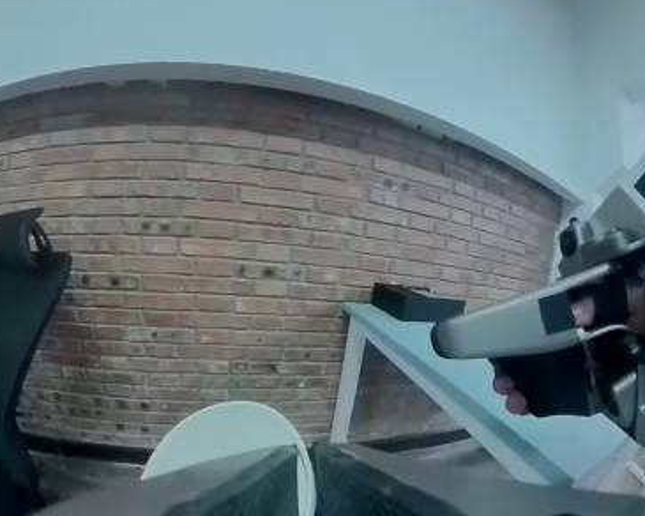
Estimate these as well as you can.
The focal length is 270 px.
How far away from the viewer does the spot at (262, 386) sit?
35.5 inches

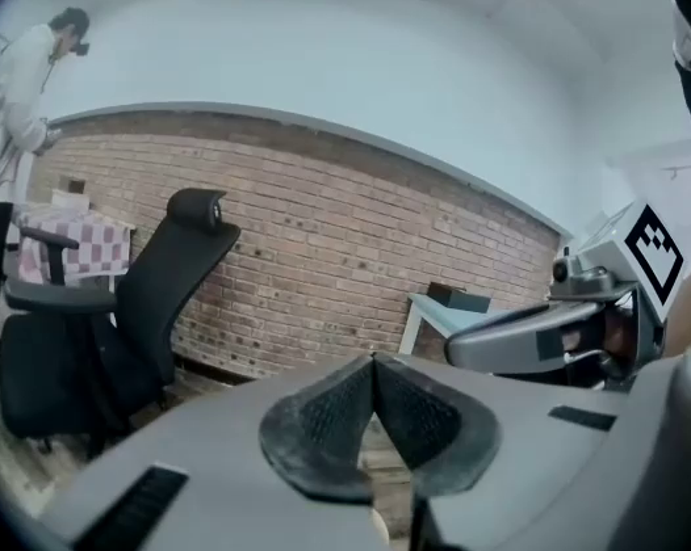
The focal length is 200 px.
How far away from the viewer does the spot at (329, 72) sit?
26.7 inches

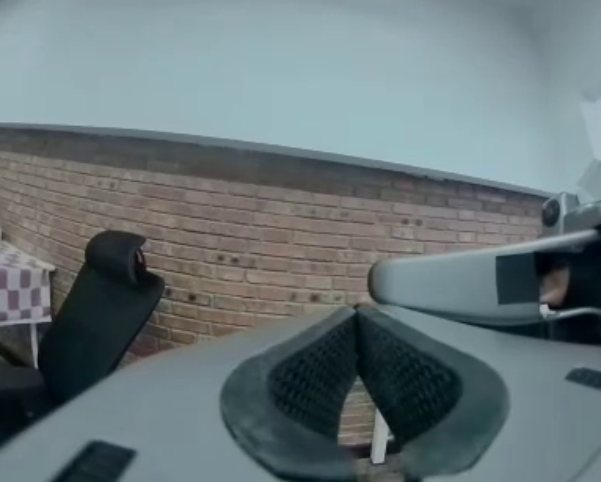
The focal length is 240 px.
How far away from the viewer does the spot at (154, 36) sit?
35.1 inches

